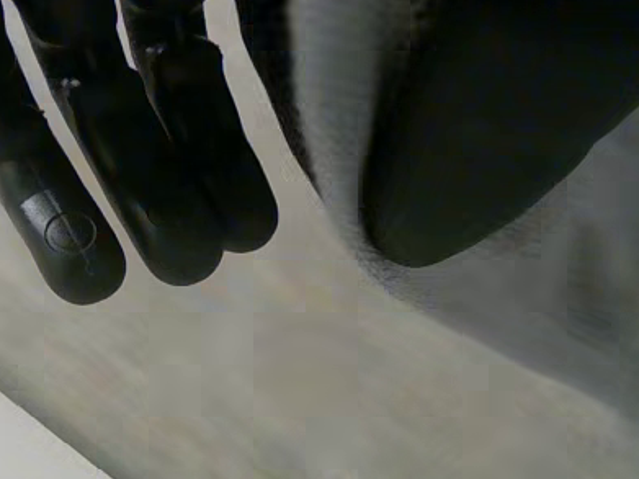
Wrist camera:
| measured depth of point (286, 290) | 23.7 in. |
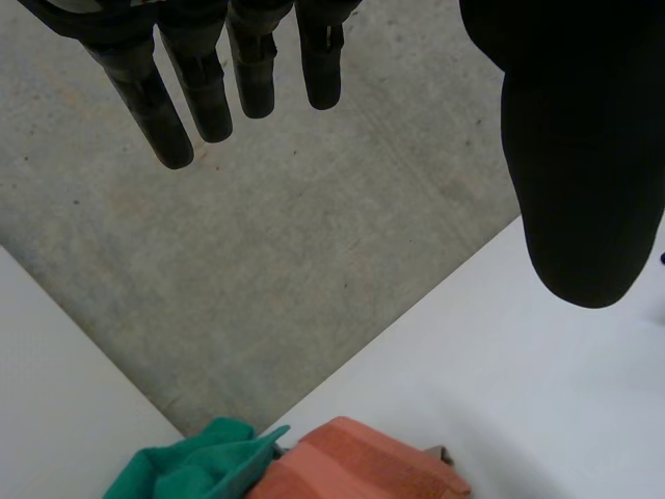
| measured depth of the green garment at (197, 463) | 17.7 in. |
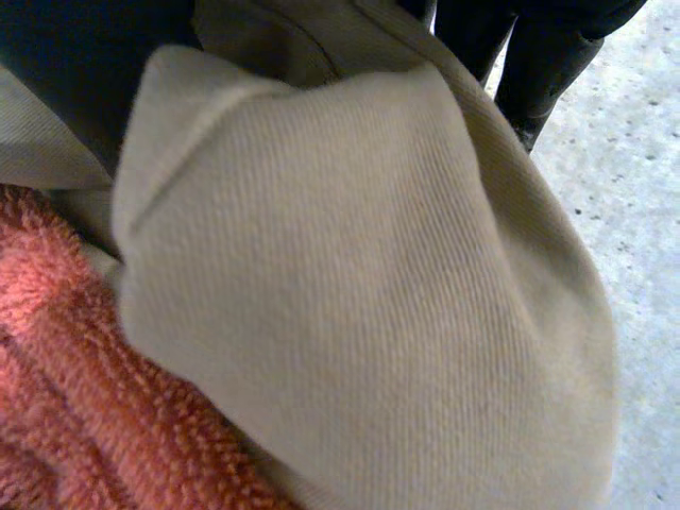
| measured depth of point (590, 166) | 20.0 in. |
